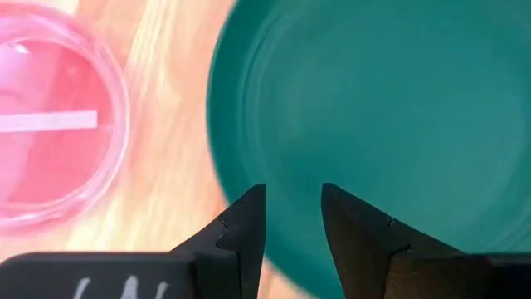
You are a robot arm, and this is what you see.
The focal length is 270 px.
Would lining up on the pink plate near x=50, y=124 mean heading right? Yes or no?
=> No
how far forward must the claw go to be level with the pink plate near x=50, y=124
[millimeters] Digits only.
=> 87
